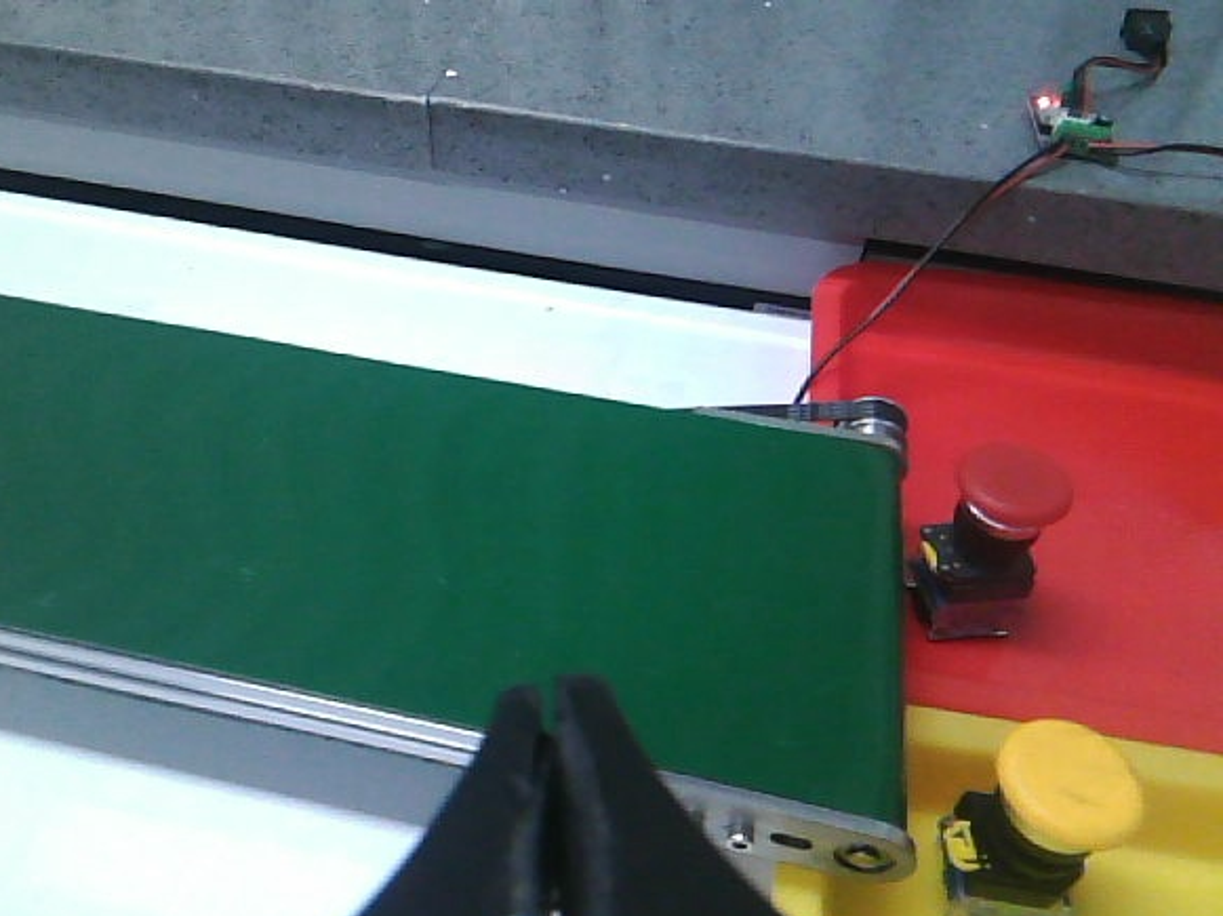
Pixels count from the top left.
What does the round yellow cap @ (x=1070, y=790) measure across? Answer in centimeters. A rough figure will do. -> 4 centimeters
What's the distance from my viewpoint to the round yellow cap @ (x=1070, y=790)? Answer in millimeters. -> 281 millimeters
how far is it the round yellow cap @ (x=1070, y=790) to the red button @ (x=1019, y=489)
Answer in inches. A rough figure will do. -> 4 inches
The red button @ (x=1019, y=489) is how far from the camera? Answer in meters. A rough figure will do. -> 0.36 meters
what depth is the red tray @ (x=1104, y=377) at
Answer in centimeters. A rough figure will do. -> 51 centimeters
